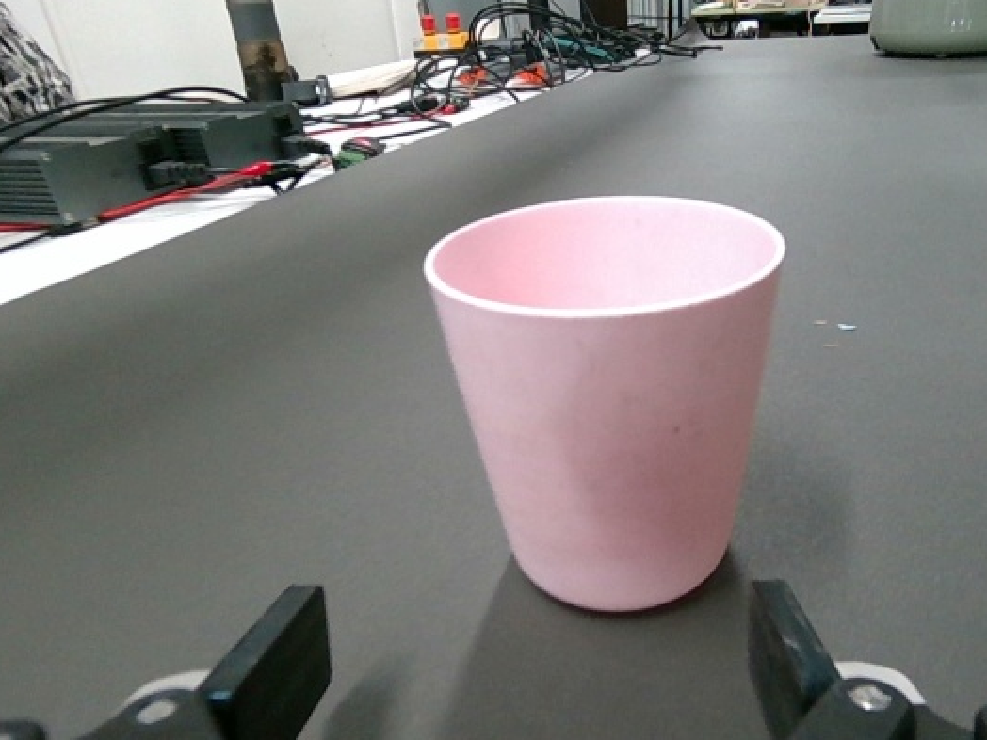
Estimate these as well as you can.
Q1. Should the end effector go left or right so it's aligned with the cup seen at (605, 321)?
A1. right

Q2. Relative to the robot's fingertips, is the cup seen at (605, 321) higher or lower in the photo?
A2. higher

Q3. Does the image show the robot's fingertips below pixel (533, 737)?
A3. no

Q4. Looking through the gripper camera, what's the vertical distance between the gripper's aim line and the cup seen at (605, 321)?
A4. up by 7.1cm

